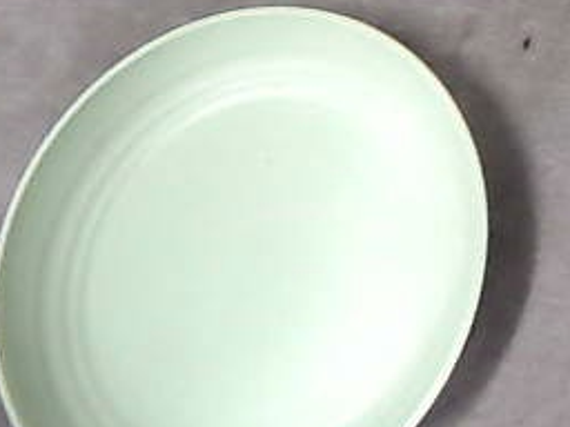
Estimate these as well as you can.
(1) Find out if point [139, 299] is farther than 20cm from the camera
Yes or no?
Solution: yes
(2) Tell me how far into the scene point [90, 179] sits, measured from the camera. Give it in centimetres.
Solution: roughly 41.8cm
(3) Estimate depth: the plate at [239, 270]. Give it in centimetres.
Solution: roughly 38.3cm
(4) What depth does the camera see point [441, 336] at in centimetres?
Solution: roughly 33.4cm
